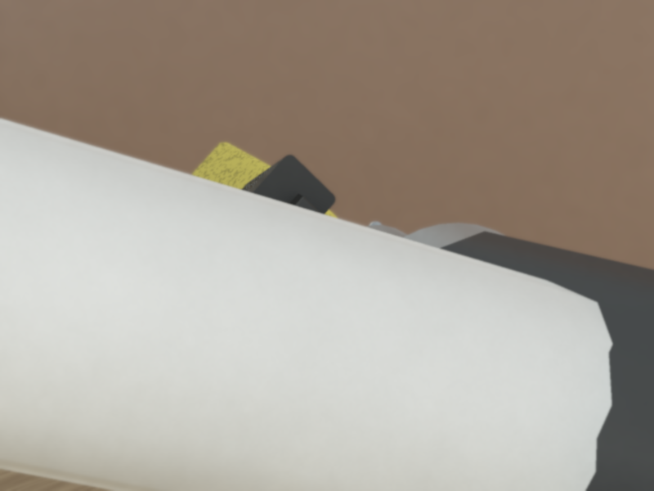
<question>Estimate the distance between the camera and the surface at (463, 248).
A) 47 cm B) 81 cm C) 28 cm D) 138 cm</question>
<answer>A)</answer>
<question>In this picture, how far from the camera is the surface at (338, 265)?
A) 20 cm B) 76 cm C) 149 cm D) 39 cm</question>
<answer>D)</answer>
<question>Could you work out the distance between the surface at (276, 110) and the surface at (463, 248)?
A) 493 cm B) 750 cm C) 1141 cm D) 324 cm</question>
<answer>D)</answer>
<question>Now determine: the surface at (276, 110) or the surface at (530, 191), which is farther from the camera?
A) the surface at (530, 191) B) the surface at (276, 110)</question>
<answer>B)</answer>
<question>Looking at this photo, is the surface at (349, 290) or the surface at (432, 87) farther from where the picture was taken?
A) the surface at (432, 87) B) the surface at (349, 290)</question>
<answer>A)</answer>
<question>Say the depth of the surface at (396, 460).
A) 71 cm B) 39 cm C) 12 cm D) 21 cm</question>
<answer>B)</answer>
<question>Determine the distance from the surface at (530, 191) to the surface at (432, 87).
A) 46 cm B) 104 cm C) 30 cm D) 69 cm</question>
<answer>C)</answer>
